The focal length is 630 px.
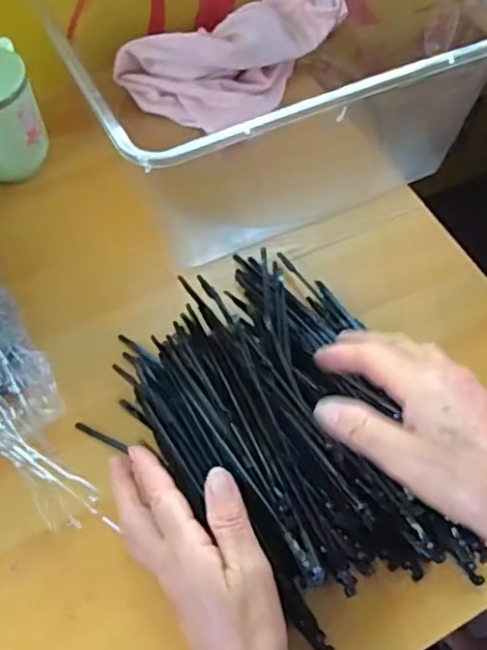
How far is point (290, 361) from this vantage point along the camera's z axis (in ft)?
1.424

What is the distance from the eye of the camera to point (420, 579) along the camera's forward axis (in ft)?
1.241

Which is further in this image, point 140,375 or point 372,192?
point 372,192

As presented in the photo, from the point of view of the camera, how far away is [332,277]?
559 millimetres

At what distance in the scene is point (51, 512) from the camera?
0.381 m

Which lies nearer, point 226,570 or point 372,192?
point 226,570

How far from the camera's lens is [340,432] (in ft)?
1.091

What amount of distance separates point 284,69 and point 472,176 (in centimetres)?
56.2

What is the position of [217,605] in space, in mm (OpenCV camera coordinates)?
(-12, 143, 308)

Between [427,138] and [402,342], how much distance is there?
275 mm

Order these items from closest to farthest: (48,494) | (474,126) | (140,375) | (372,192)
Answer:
(48,494)
(140,375)
(372,192)
(474,126)

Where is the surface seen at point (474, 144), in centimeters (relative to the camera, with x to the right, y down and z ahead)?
(39.3, -29.7, 106.2)

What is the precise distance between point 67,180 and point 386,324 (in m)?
0.306

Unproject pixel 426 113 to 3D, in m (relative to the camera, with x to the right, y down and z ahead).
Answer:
(0.160, -0.179, 0.551)

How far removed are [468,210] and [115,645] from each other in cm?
96.5

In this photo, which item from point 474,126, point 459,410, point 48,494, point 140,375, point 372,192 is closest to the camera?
point 459,410

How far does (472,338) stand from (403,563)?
0.672ft

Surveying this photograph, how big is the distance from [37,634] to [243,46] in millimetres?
505

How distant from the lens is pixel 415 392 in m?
0.310

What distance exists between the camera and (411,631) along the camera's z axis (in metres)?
0.362

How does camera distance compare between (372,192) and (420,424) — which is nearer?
(420,424)

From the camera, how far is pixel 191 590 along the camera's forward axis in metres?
0.315

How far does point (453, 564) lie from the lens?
0.380 meters
